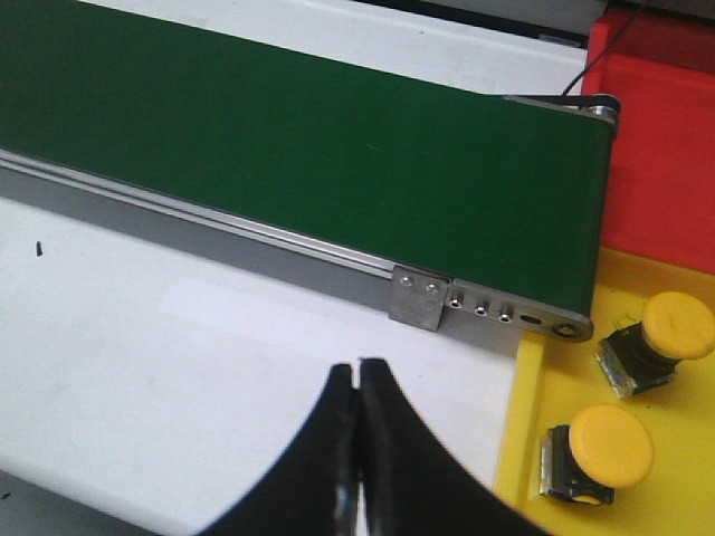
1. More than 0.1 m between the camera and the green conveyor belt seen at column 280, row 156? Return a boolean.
true
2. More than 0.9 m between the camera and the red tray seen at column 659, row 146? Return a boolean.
false
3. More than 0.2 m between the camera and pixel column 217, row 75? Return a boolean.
true
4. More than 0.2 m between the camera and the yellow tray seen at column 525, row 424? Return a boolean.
true
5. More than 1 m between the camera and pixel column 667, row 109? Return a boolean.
false
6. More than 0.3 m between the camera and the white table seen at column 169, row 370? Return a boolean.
true
